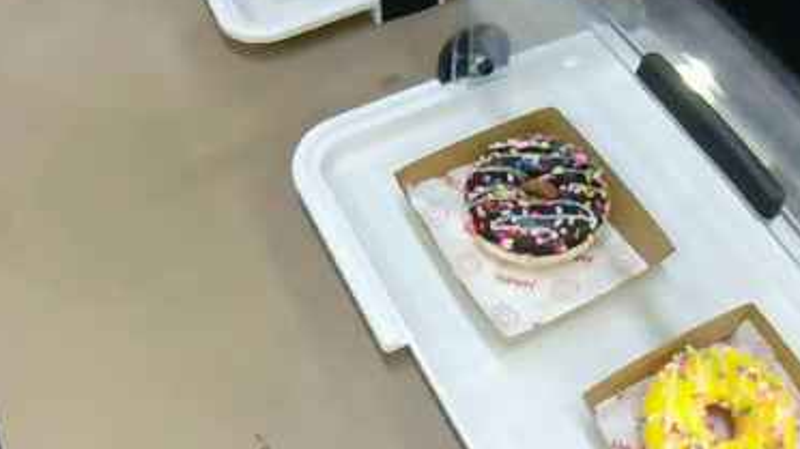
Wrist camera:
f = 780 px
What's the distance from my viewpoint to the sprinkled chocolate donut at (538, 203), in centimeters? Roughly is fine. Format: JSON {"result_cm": 49}
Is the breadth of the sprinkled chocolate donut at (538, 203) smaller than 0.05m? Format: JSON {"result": false}
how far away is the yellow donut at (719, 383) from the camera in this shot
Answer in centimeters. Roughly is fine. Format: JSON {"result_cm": 43}
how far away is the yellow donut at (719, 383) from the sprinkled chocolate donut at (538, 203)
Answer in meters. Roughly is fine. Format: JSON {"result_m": 0.16}
